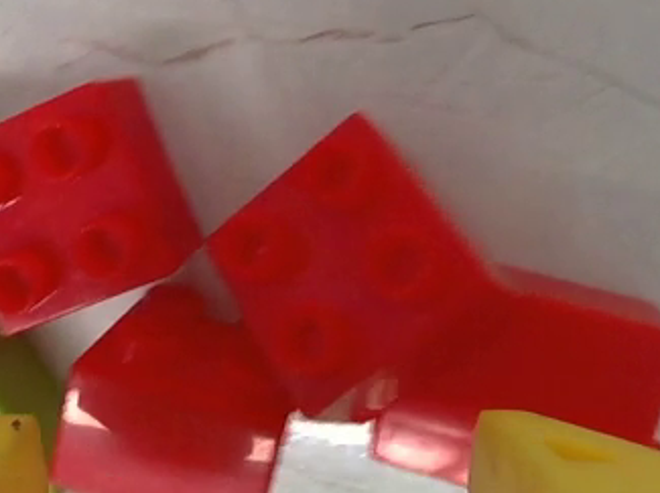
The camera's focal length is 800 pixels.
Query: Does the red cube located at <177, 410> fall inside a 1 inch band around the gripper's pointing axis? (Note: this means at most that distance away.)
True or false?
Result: true
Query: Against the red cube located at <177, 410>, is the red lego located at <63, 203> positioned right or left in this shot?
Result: left
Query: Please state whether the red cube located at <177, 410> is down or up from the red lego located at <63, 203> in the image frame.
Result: down
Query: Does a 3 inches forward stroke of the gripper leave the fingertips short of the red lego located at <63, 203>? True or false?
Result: false
